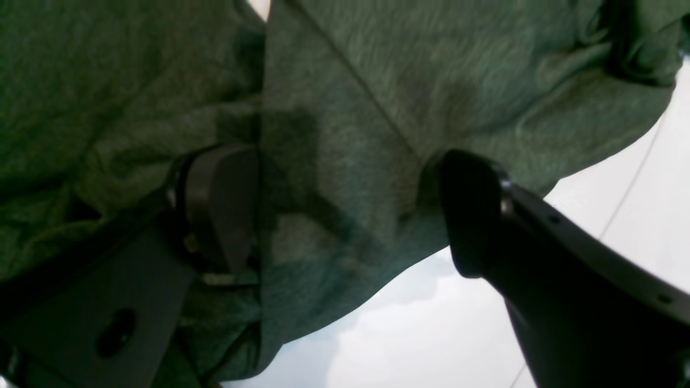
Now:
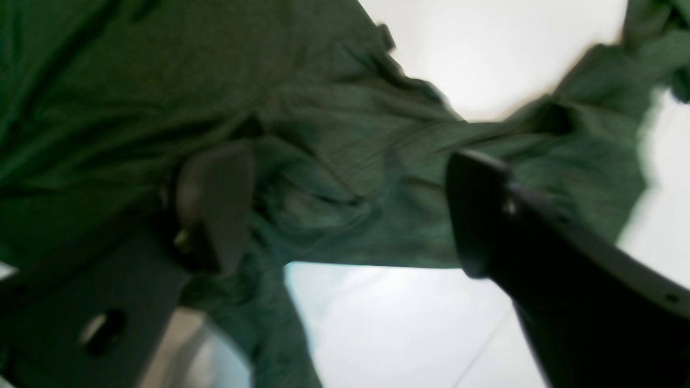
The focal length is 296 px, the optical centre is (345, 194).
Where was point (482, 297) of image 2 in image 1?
[489, 353]
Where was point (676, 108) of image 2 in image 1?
out of view
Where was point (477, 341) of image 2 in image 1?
out of view
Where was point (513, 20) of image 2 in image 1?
out of view
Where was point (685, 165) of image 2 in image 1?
out of view
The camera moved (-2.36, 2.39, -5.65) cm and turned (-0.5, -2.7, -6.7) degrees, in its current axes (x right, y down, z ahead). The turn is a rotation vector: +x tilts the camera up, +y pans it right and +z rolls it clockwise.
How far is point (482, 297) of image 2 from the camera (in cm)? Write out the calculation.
Same point in image 1: (489, 353)
Lens distortion: small
Without the rotation = (489, 353) rotated by (0.5, 2.7, 6.7) degrees = (486, 370)
Parallax in y = 370 - 297 = 73 px
Pixels from centre = 370 - 194 = 176 px
Depth = (focal length * move down - pixels from centre * move ahead) / parallax = (296 * 2.39 - 176 * (-5.65)) / 73 = (707.44 - (-994.4)) / 73 = 1701.84 / 73 = 23.3 cm
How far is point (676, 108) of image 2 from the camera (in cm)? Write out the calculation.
Same point in image 1: out of view, so can't triangulate
Depth by eye ≈ 19.0 cm
